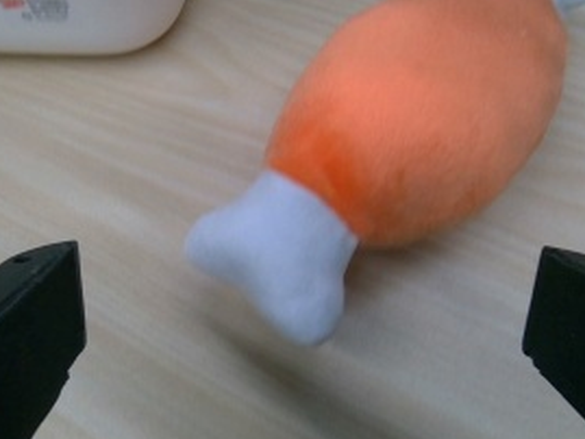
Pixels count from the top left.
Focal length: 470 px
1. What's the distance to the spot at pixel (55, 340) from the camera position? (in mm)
approx. 74 millimetres
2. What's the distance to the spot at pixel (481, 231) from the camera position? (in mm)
approx. 168 millimetres
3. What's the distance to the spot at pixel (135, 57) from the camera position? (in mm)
approx. 204 millimetres
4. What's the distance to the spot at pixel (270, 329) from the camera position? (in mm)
approx. 151 millimetres
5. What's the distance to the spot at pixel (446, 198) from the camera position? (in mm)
approx. 130 millimetres
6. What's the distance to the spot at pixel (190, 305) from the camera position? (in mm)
approx. 154 millimetres
